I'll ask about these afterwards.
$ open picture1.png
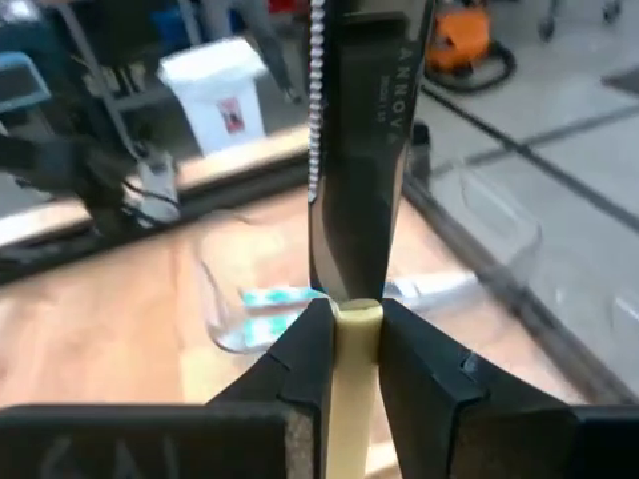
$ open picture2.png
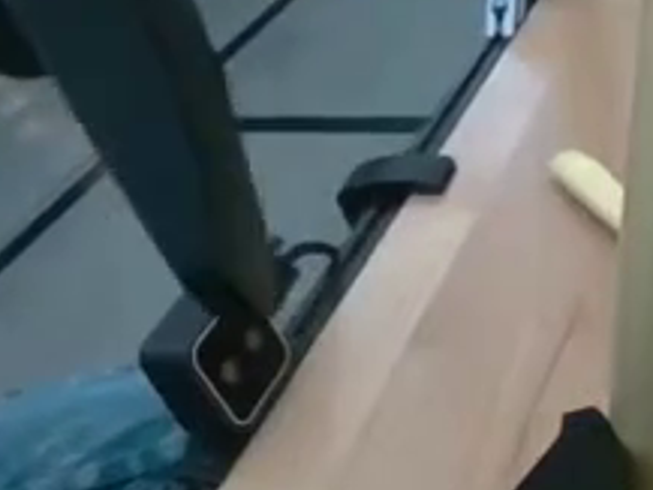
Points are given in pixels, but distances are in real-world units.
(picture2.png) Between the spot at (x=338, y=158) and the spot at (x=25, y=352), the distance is seventy-seven centimetres.
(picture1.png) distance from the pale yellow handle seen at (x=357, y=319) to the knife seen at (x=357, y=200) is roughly three centimetres
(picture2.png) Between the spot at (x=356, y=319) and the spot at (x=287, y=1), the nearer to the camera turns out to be the spot at (x=356, y=319).
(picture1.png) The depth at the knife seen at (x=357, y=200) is eight centimetres.
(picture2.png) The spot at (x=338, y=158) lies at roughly two hundred thirty-one centimetres from the camera.
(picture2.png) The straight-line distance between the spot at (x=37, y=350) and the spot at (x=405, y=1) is one hundred forty-nine centimetres.
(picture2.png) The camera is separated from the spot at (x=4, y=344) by two hundred six centimetres.
